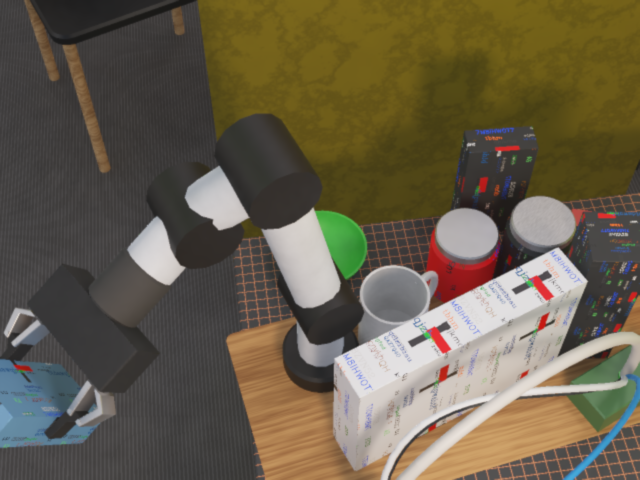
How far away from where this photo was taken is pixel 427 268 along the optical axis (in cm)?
126.9

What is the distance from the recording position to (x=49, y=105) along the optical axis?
257.9cm

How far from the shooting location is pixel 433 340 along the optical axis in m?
1.02

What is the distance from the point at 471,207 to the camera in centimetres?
128.8

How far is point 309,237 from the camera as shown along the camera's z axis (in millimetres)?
950

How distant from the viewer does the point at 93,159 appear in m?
2.46

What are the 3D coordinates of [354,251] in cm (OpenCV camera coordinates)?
(4.8, 1.6, 131.2)

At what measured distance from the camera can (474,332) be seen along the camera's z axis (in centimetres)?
102.4

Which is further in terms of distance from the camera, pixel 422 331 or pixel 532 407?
pixel 532 407

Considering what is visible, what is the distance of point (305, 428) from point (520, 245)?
349mm

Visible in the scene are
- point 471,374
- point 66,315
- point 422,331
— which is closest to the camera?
point 66,315

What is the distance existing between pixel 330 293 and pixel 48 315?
0.30 meters

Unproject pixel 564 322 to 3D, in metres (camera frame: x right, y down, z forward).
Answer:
(0.289, 0.098, 1.124)

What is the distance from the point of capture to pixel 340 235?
133.0cm

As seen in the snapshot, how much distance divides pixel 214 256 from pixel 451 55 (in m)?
0.76

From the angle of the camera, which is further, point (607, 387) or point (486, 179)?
point (486, 179)

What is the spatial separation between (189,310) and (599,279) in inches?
50.39

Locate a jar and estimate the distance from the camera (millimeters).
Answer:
(462, 252), 1188 millimeters
